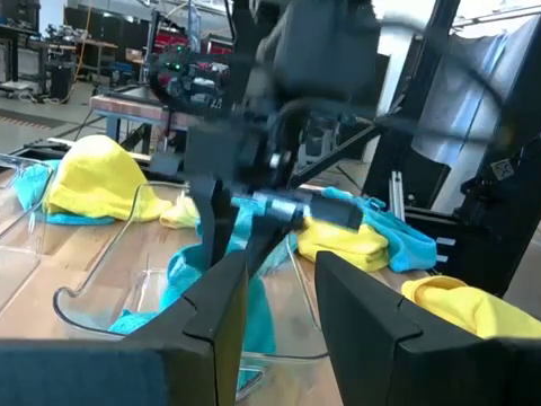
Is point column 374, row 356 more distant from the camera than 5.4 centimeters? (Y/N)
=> Y
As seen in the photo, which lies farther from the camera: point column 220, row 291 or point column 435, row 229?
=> point column 435, row 229
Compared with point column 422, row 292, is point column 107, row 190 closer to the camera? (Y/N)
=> N
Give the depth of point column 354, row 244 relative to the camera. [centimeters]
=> 58.9 centimeters
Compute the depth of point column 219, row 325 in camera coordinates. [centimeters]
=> 6.3 centimeters
